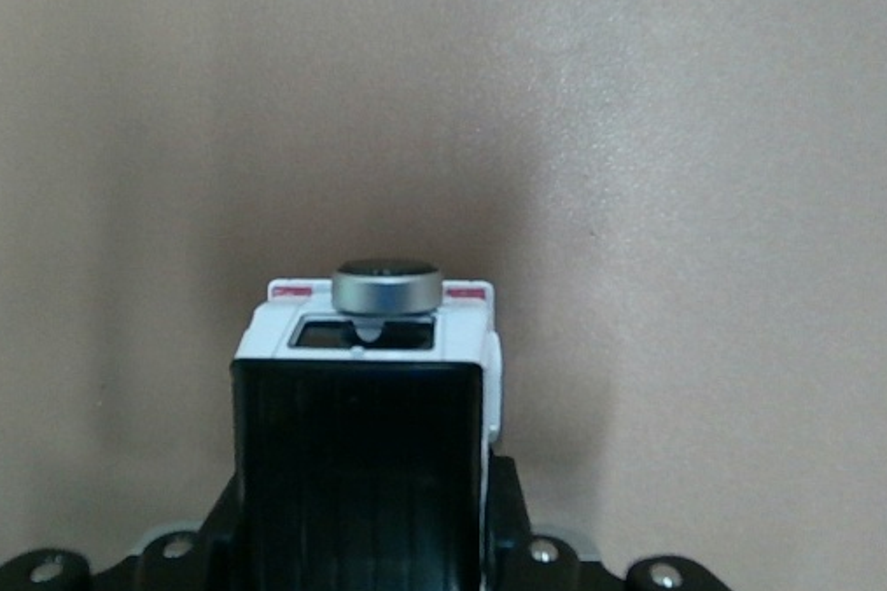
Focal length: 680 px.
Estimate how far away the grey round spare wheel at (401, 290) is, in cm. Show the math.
True size ≈ 2.0 cm
Opposite edges: (333, 290), (441, 290)
Size in the image = 441 − 333 = 108 px
Distance = focal length × true size ÷ size in the image = 680 × 2.0 ÷ 108 = 12.6 cm
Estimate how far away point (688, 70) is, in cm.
15.4
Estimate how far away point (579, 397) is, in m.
0.164
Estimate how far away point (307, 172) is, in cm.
15.9
